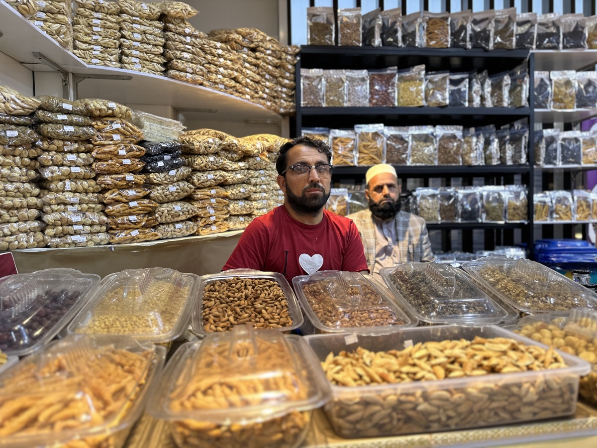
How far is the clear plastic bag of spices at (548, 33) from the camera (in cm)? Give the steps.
Edges: (548, 13), (548, 49)
Physical size ≈ 32.0 cm
Size in the image = 49 − 13 = 36 px
Focal length ≈ 390 px
Distance = focal length × physical size ÷ size in the image = 390 × 32.0 ÷ 36 = 346.7 cm
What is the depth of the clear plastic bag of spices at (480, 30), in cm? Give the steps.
Edges: (486, 10), (484, 49)
Physical size ≈ 33.1 cm
Size in the image = √((486 − 484)² + (49 − 10)²) = 39 px
Distance = focal length × physical size ÷ size in the image = 390 × 33.1 ÷ 39 = 331.0 cm
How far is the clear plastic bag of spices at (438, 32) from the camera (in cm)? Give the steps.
Edges: (436, 12), (436, 47)
Physical size ≈ 29.2 cm
Size in the image = 47 − 12 = 35 px
Distance = focal length × physical size ÷ size in the image = 390 × 29.2 ÷ 35 = 325.4 cm
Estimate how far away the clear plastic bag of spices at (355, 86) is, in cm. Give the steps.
Edges: (357, 70), (357, 106)
Physical size ≈ 31.0 cm
Size in the image = 106 − 70 = 36 px
Distance = focal length × physical size ÷ size in the image = 390 × 31.0 ÷ 36 = 335.8 cm
